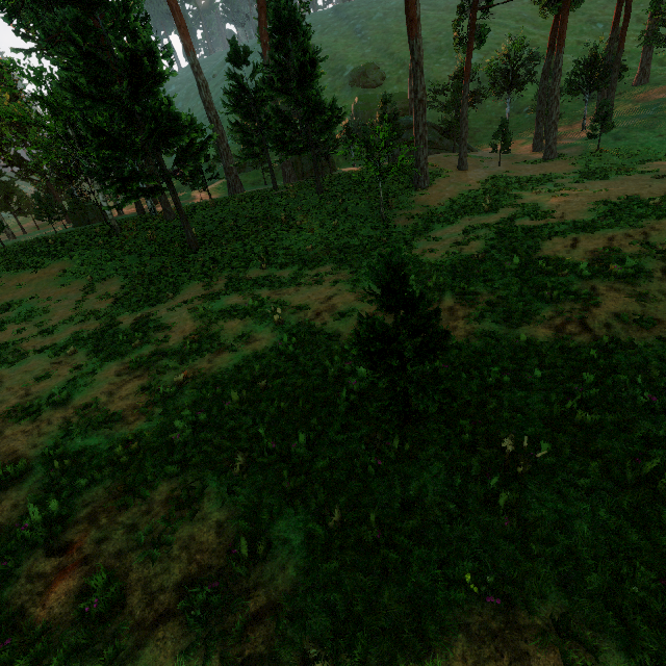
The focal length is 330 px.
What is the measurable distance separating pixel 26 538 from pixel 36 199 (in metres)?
35.4

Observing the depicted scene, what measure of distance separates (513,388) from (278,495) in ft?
17.5

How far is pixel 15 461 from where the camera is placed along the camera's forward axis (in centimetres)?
820

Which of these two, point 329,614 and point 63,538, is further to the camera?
point 63,538

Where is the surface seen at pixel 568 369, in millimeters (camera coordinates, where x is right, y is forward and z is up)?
(5217, 7371, -818)

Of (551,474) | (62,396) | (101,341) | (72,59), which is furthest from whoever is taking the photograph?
(72,59)

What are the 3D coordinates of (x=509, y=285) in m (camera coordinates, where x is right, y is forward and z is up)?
(5.95, 11.23, 1.60)

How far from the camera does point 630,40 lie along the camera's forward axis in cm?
4972

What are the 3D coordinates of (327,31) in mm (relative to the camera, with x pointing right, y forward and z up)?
(-1280, 74500, 67399)

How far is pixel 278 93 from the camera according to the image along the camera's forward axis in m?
22.9

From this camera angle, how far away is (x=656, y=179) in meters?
20.3

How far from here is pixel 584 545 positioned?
431 cm

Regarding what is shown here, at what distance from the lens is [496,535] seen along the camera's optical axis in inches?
185

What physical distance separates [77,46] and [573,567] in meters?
24.8

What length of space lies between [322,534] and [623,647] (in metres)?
3.60

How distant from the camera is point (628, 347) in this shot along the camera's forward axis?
7789mm

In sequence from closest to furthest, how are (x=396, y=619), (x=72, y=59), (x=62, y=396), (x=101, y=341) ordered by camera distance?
(x=396, y=619), (x=62, y=396), (x=101, y=341), (x=72, y=59)

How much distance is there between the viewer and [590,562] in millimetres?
4133

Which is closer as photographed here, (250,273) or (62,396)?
(62,396)

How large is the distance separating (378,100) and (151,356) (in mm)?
50186

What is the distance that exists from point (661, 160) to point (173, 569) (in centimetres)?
3753

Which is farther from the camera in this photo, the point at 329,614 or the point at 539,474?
the point at 539,474

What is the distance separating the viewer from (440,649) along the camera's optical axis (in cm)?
375
